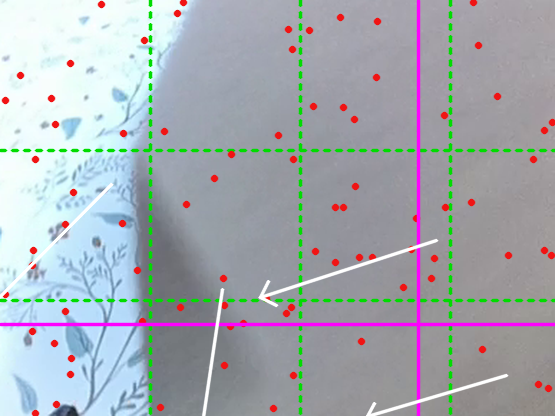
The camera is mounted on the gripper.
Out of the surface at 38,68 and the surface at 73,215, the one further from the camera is the surface at 38,68.
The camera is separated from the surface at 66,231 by 31 centimetres.
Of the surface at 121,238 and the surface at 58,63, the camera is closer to the surface at 121,238.
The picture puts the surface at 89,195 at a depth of 34 centimetres.
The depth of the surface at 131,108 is 42 centimetres.
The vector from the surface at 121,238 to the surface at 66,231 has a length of 4 centimetres.
